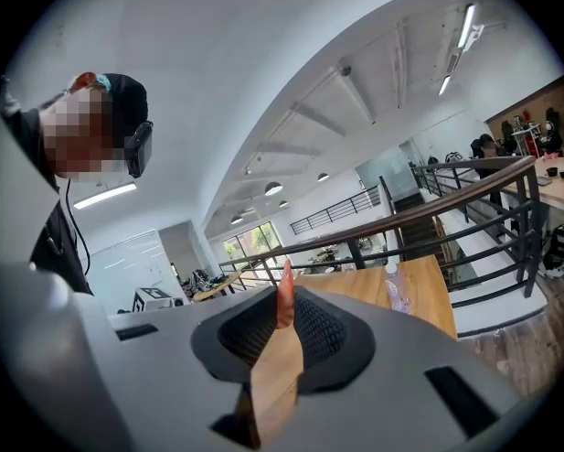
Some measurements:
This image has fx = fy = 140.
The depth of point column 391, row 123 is 340 centimetres.
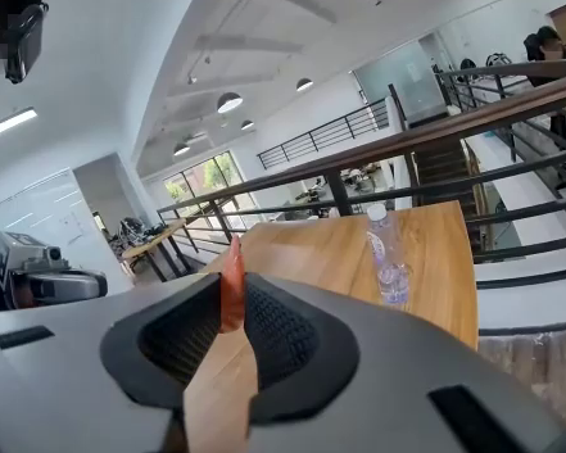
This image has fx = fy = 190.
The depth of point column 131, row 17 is 72 centimetres.
